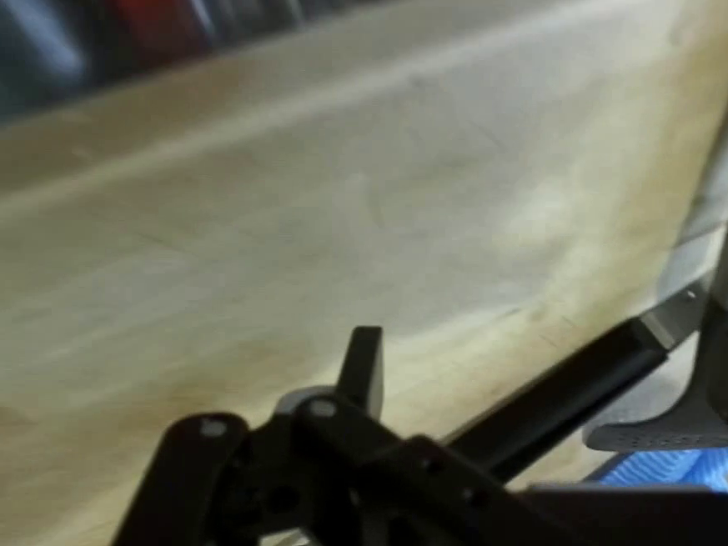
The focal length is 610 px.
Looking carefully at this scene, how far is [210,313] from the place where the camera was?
168 mm

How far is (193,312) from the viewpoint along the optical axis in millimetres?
165

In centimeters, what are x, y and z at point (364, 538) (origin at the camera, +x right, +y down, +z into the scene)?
(0.0, 4.2, 9.8)

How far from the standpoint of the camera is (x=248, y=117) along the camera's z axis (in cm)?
13.0

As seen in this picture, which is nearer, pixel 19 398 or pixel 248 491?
pixel 248 491

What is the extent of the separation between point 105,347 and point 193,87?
76mm

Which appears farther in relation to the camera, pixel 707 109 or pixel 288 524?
pixel 707 109

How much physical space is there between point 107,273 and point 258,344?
5.2 centimetres

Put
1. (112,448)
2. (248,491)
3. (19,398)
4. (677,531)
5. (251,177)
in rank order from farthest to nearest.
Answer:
(112,448), (19,398), (251,177), (248,491), (677,531)

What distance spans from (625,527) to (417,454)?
32mm

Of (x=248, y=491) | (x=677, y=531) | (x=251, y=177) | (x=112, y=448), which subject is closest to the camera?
(x=677, y=531)

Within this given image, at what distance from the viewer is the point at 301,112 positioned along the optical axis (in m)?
0.133

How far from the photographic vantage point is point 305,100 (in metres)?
0.132

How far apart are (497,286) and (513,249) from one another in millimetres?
18

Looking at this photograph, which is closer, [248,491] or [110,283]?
[248,491]

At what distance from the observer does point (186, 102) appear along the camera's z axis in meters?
0.123

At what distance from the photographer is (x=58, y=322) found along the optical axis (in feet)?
0.498

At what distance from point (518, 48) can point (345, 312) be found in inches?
3.57

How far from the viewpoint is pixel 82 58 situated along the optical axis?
0.368ft

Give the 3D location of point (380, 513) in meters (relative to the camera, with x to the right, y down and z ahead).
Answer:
(0.003, 0.037, 0.094)

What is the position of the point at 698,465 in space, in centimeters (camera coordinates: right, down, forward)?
(25.8, 14.9, 44.7)

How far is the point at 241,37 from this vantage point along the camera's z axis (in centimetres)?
11.8

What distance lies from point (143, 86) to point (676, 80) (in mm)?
139
